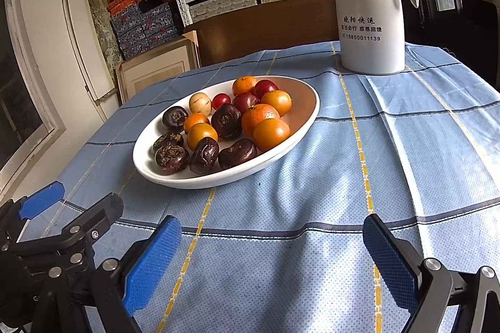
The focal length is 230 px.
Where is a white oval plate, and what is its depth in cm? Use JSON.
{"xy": [305, 93], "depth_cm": 30.6}
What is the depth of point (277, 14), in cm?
103.5
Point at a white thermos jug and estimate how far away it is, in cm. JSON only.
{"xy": [370, 25], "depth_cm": 33.1}
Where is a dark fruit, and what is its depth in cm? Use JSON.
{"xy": [243, 150], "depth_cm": 21.9}
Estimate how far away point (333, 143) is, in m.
0.25
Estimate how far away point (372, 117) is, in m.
0.28
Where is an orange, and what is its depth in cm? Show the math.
Pixel: (270, 132)
Edges: (254, 141), (286, 124)
Span in pixels = sqrt((286 - 254)^2 + (141 - 124)^2) = 36 px
Physical span ≈ 3.7 cm
Distance = focal length * physical span / span in pixels = 230 * 3.7 / 36 = 23.6 cm
